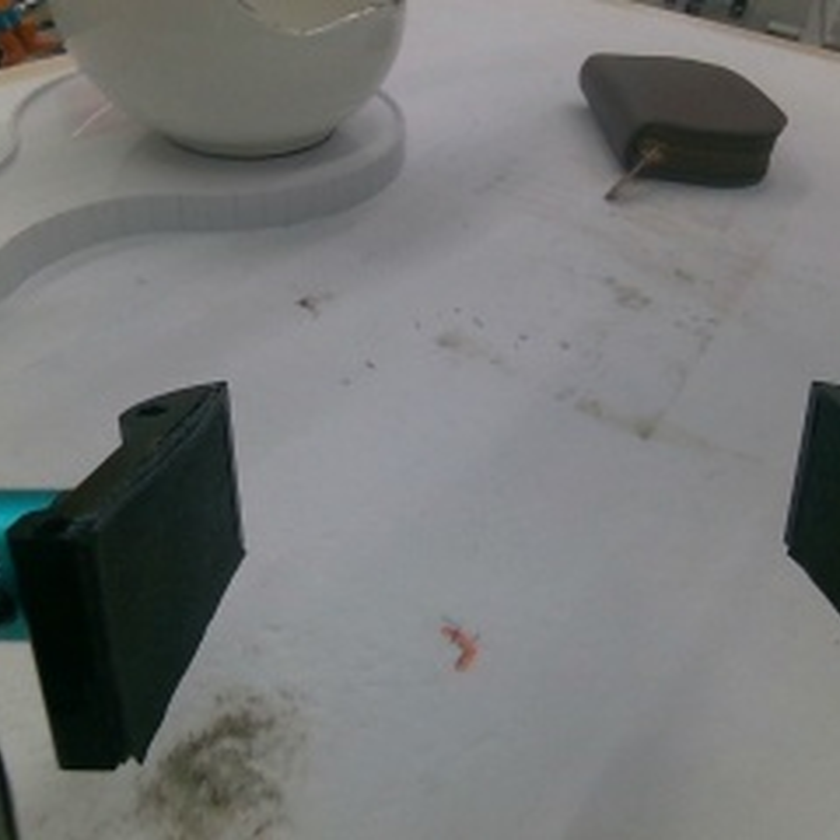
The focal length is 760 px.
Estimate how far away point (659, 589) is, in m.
0.183
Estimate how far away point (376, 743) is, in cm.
14.8
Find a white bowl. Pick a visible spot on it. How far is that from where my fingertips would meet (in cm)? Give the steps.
Where the fingertips would meet: at (512, 470), depth ≈ 11.4 cm
White bowl: at (239, 75), depth ≈ 26.6 cm
Ahead = object depth - fingertip depth = 26.6 - 11.4 = 15.2 cm
Right of the fingertips ≈ -8.3 cm
Down from the fingertips ≈ -12.9 cm
Total distance = √(ahead² + right² + down²) = √(15.2² + (-8.3)² + (-12.9)²) = 21.6 cm
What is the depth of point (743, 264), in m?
0.310
